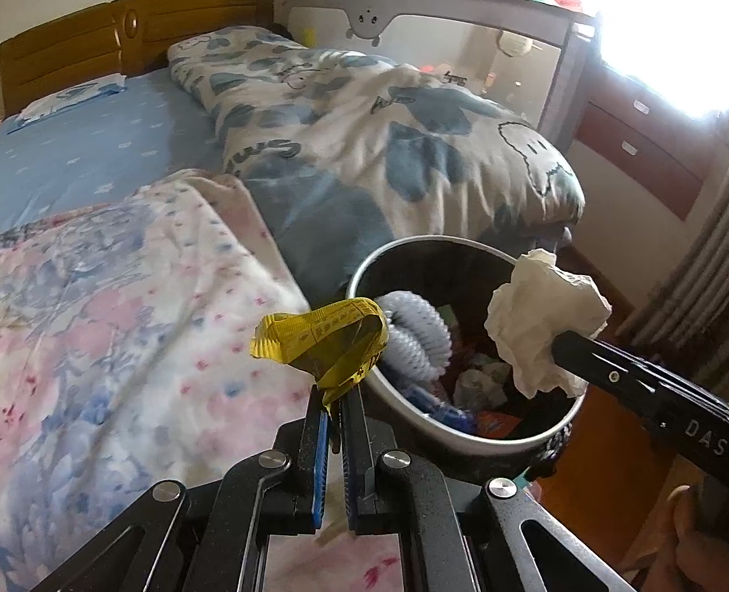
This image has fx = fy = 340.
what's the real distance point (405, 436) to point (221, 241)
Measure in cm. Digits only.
22.5
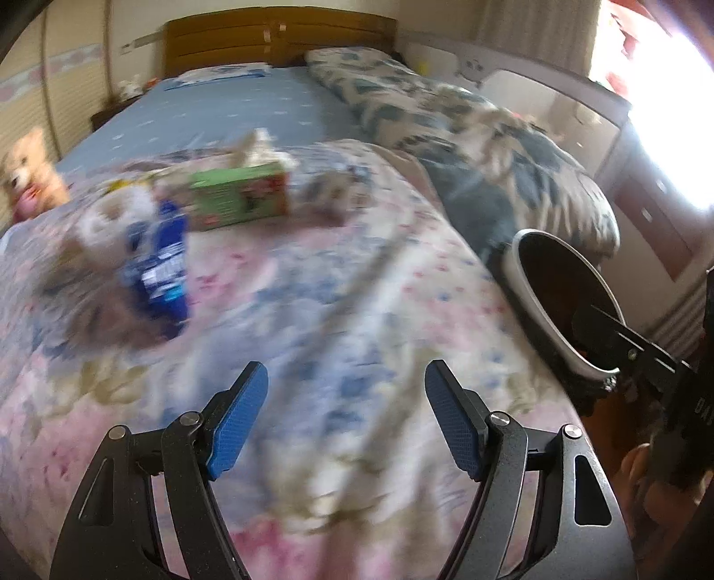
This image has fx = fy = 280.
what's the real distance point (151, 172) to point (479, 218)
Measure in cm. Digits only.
46.9
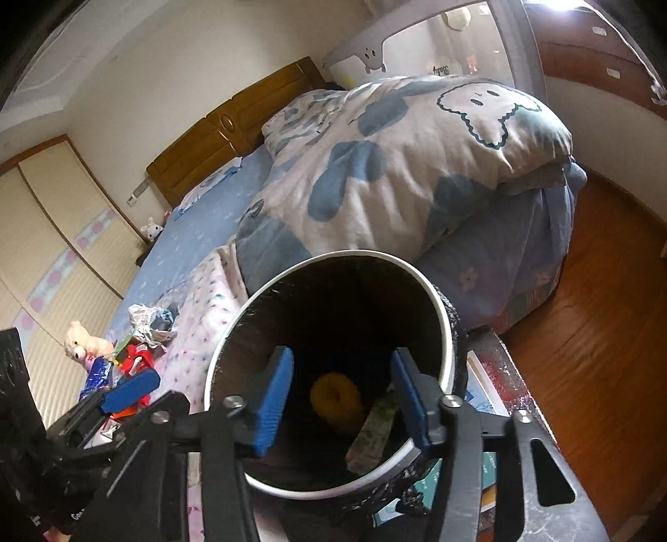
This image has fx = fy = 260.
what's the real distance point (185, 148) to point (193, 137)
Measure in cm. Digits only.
12.0
